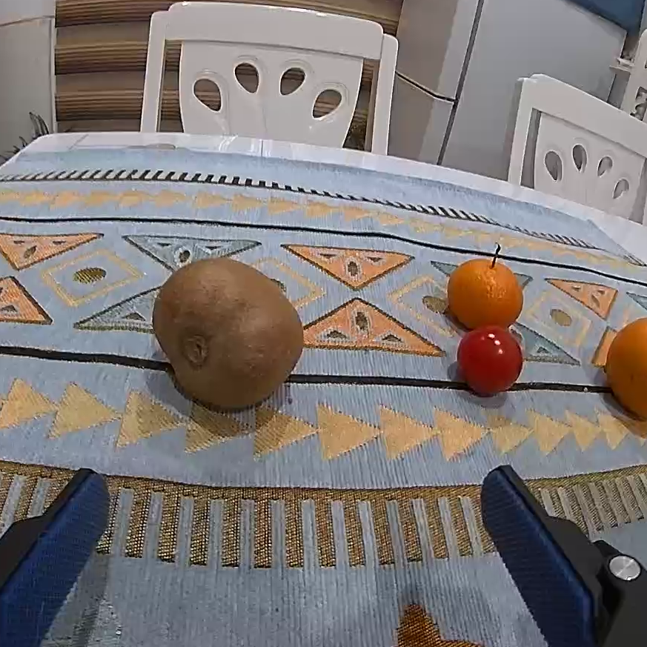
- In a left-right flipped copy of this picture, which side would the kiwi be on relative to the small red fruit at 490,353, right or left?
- Right
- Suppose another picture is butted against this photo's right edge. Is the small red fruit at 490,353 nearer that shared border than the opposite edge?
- Yes
